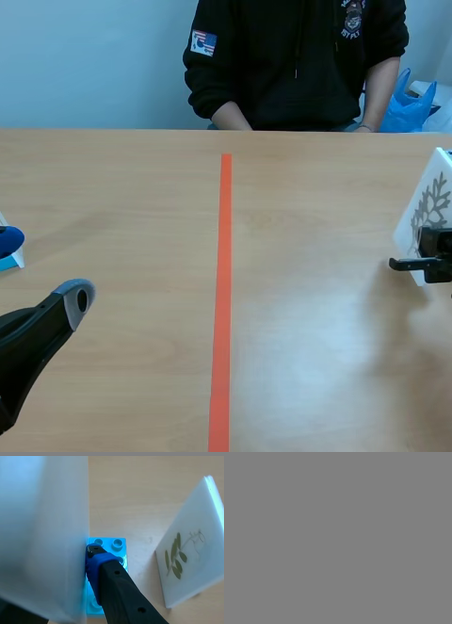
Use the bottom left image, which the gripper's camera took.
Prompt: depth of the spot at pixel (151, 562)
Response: 200 millimeters

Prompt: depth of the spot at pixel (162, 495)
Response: 250 millimeters

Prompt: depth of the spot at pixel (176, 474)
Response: 272 millimeters

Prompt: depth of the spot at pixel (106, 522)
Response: 222 millimeters

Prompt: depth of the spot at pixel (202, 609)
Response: 180 millimeters

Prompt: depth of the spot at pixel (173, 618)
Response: 173 millimeters

